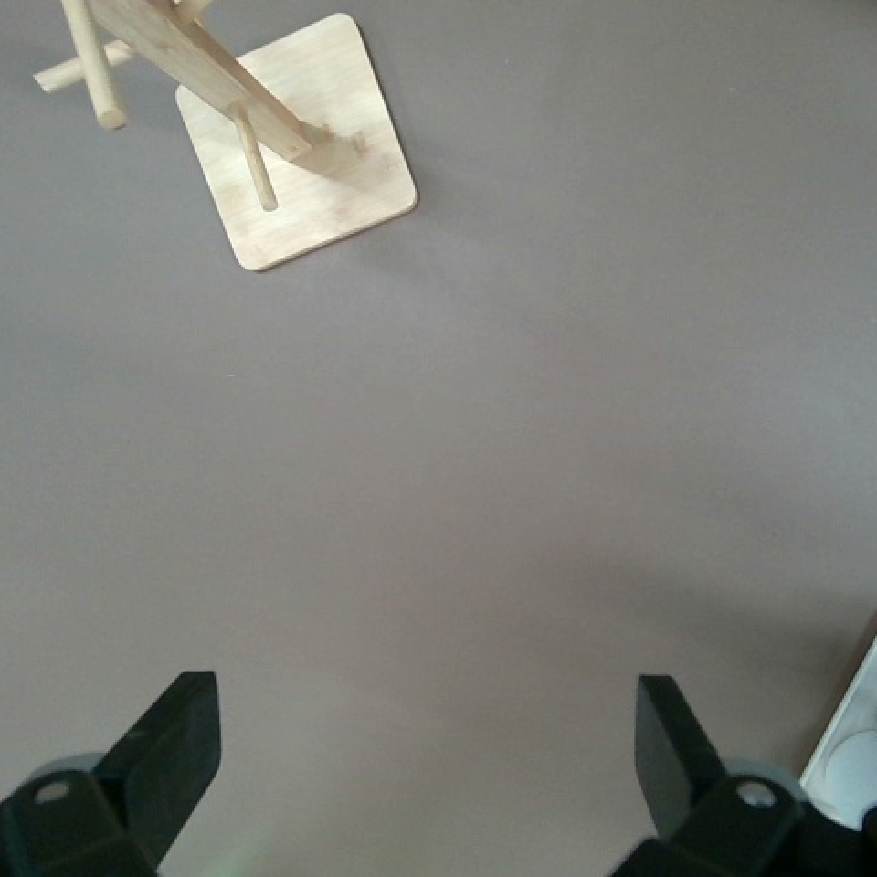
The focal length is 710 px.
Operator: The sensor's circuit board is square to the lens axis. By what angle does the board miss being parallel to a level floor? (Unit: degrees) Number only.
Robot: 11
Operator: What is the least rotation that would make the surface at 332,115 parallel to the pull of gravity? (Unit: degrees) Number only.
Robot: 90
